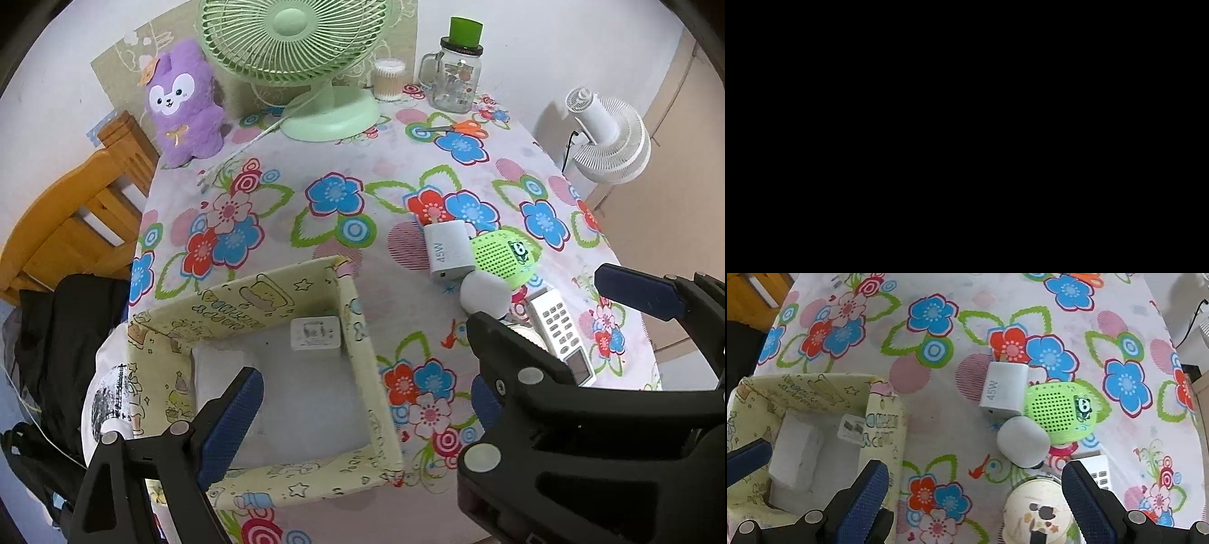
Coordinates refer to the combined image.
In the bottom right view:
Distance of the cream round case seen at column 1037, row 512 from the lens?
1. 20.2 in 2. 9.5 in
2
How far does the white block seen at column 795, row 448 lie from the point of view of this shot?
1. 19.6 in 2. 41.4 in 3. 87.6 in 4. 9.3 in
4
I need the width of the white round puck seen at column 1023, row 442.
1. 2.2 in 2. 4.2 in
1
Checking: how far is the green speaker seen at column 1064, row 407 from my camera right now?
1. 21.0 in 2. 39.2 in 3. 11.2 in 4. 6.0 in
3
